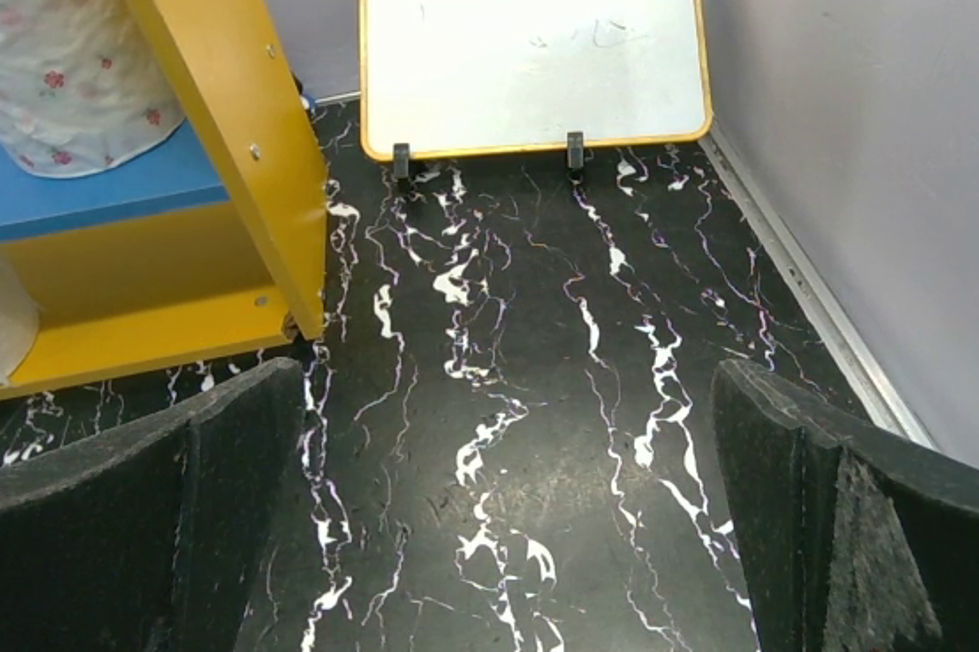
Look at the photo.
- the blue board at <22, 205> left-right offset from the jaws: left by 29 cm
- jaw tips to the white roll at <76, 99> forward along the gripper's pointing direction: 24 cm
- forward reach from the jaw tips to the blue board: 21 cm
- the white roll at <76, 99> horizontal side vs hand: left
